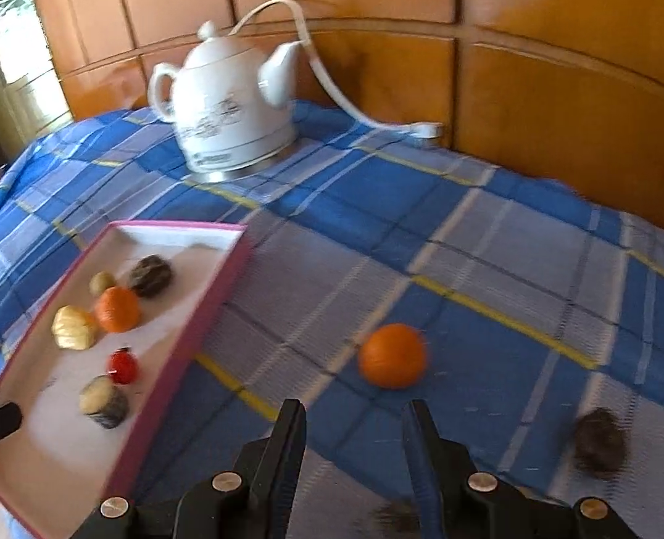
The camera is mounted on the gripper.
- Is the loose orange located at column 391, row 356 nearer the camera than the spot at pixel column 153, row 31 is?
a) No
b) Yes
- b
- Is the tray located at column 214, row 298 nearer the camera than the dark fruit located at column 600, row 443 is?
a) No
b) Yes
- a
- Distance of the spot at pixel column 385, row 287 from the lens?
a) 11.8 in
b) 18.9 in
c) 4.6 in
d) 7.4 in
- a
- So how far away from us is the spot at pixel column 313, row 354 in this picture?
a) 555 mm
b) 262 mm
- b
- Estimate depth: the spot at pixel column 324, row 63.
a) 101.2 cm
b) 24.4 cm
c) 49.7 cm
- c
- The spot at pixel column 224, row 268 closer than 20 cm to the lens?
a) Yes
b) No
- b
